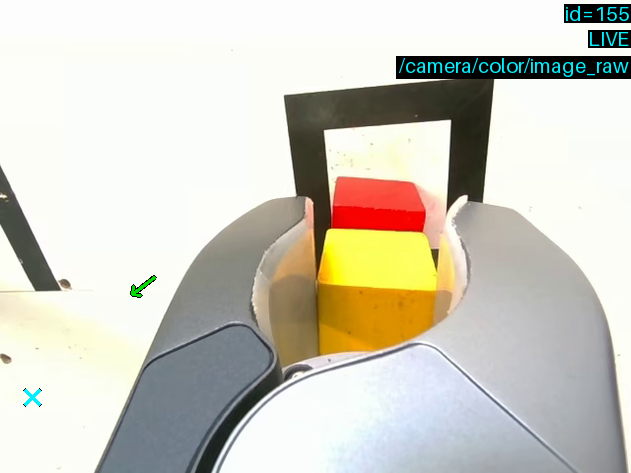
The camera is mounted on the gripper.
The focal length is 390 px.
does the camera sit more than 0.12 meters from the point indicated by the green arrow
Yes
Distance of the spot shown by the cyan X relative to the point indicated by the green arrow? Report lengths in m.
Around 0.158 meters
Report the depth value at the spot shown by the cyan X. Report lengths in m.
Around 0.313 meters
